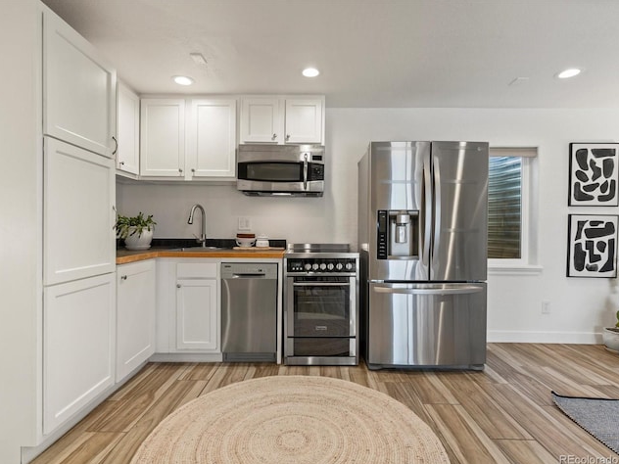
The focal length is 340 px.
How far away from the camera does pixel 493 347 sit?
3.32 metres

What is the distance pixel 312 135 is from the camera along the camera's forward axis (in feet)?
10.1

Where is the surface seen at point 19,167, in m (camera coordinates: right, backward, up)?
(-1.31, -1.53, 0.29)

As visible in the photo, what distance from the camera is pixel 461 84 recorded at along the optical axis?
113 inches

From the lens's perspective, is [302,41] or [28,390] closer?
[28,390]

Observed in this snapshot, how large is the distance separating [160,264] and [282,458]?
1.81 metres

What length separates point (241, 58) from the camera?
243 cm

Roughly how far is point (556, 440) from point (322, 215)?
95.3 inches

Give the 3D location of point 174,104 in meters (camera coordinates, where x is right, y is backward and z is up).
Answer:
(-1.24, -3.09, 1.17)

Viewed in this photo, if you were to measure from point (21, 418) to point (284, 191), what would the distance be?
226 centimetres

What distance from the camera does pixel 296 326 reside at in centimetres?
279

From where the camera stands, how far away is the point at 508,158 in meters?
3.57

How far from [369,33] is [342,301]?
6.38 feet

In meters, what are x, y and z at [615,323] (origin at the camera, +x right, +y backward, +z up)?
(3.10, -3.41, -0.93)

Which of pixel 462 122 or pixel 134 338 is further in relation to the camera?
pixel 462 122

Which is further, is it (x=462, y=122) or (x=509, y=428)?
(x=462, y=122)

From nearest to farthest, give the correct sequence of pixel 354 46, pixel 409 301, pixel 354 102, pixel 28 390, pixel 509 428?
1. pixel 28 390
2. pixel 509 428
3. pixel 354 46
4. pixel 409 301
5. pixel 354 102

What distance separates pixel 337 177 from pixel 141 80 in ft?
6.39

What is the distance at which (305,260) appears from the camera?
2.79 metres

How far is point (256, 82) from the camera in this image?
284 cm

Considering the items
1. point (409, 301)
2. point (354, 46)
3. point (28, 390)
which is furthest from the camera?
point (409, 301)

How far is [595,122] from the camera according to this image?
11.2 feet

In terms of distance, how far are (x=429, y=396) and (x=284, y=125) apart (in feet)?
8.10
